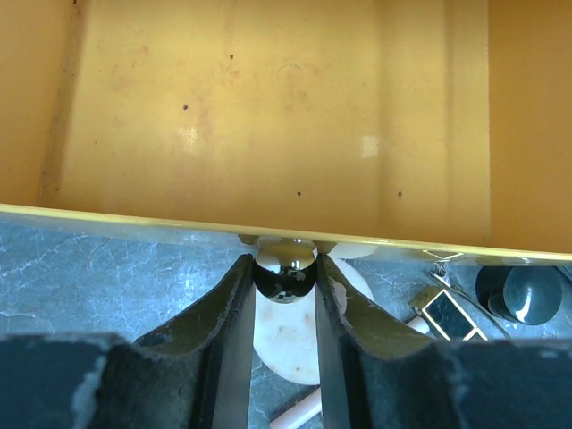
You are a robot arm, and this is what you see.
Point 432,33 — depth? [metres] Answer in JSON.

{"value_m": 0.212}

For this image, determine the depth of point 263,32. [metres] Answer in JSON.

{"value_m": 0.206}

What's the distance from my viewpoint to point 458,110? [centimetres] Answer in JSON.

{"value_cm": 20.6}

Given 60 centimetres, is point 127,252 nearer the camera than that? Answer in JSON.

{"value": true}

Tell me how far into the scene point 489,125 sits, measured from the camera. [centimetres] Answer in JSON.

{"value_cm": 20.3}

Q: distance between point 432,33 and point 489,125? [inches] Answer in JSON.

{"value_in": 2.4}

